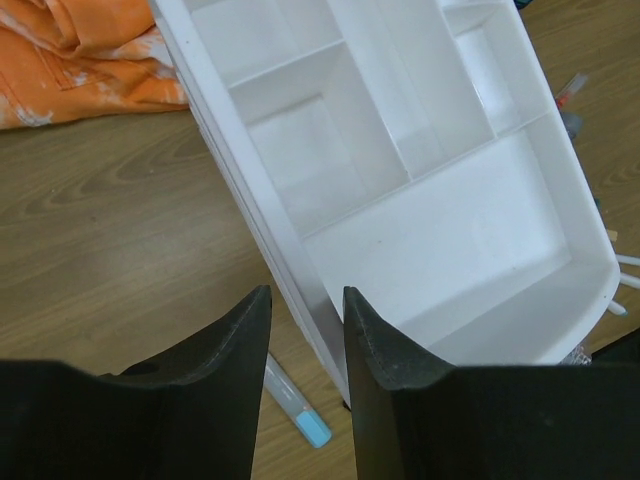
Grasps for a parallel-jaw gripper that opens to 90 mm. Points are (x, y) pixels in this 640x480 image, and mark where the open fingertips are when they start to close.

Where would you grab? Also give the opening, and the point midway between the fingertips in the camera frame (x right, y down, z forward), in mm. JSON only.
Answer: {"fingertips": [[278, 417], [312, 389]], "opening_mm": 45, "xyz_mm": [-28, 165, 407]}

